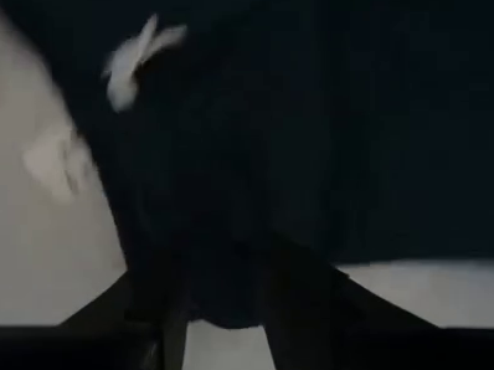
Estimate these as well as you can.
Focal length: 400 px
- To push the cloth @ (x=355, y=119) off the nearer of the photo's left and right edges, which side of it do I poke, right or left?
- left
- If I nudge the small white tag @ (x=57, y=158) horizontally to increase its separation from the gripper, does it move right or left?
- left
